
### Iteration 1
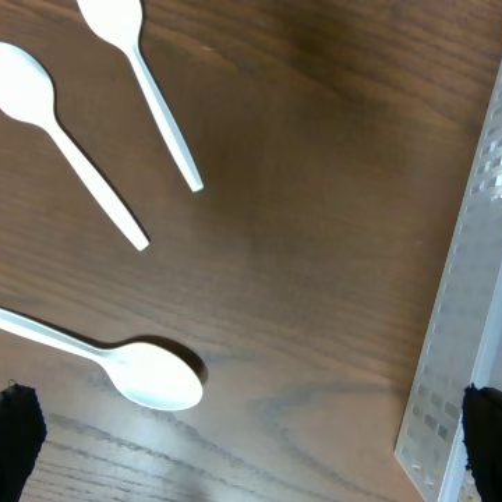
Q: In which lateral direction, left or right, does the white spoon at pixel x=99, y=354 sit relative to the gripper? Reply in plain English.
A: I'd say left.
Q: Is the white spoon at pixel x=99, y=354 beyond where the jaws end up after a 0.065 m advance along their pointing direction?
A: yes

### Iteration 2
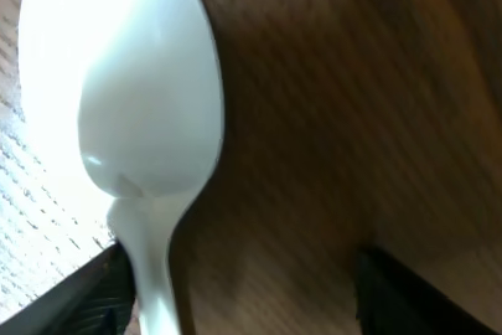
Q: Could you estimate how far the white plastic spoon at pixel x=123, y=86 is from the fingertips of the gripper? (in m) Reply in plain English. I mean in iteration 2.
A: 0.049 m away.
